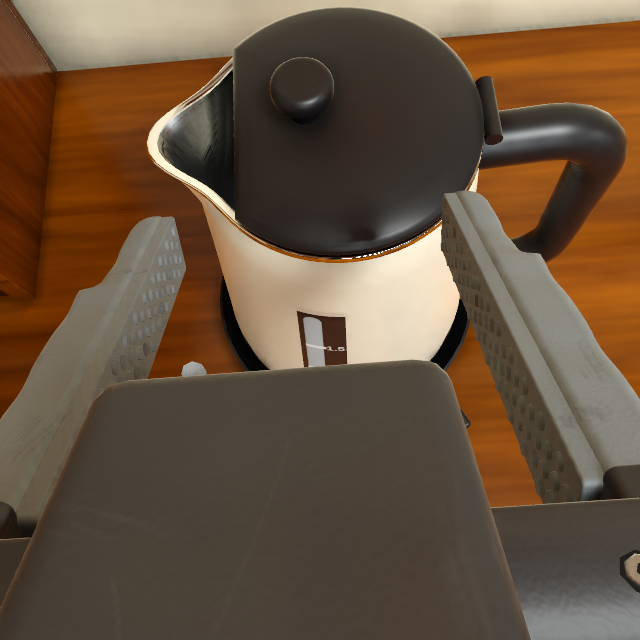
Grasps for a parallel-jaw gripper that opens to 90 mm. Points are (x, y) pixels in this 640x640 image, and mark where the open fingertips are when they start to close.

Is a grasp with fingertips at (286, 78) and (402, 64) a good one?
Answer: No

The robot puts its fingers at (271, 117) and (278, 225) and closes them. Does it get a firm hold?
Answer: No

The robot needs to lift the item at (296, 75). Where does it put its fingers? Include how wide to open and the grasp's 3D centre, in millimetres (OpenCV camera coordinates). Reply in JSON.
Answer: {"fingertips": [[245, 114], [362, 99]], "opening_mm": 46, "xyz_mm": [-6, -83, 231]}

